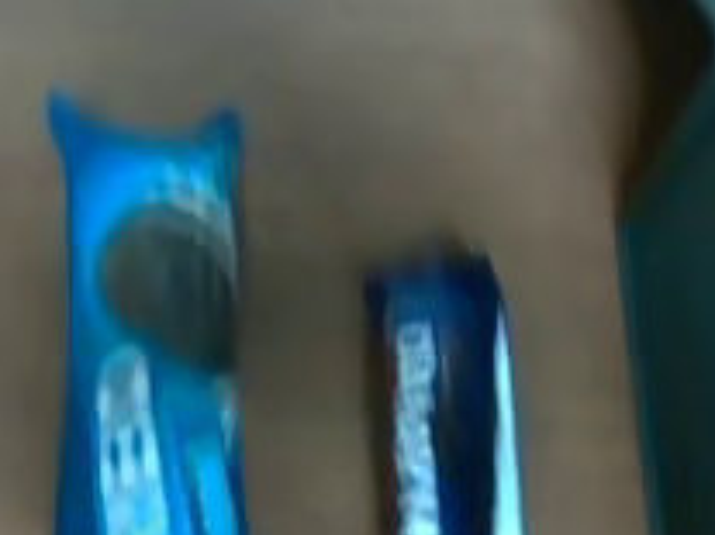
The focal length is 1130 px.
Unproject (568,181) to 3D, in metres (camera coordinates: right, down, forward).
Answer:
(0.057, -0.024, 0.323)

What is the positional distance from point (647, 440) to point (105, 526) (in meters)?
0.140

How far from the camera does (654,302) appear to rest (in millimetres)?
297

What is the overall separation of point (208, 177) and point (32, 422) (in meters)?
0.079

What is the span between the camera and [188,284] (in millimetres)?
259

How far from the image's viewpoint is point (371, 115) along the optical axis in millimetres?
328

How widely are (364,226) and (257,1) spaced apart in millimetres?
81

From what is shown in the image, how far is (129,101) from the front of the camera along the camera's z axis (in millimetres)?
324

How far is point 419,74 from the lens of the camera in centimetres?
33.5

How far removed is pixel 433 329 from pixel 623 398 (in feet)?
0.188

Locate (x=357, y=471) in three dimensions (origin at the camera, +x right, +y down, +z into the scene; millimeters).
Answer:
(-1, 52, 285)

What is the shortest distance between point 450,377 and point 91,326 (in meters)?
0.085

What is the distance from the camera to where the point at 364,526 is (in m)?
0.280

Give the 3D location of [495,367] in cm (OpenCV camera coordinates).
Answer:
(3.2, 2.4, 27.6)

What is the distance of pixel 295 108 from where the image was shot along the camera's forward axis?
12.87 inches

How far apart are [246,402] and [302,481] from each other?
2.5 centimetres

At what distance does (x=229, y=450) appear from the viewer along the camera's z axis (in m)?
0.252

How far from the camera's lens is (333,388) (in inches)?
11.55
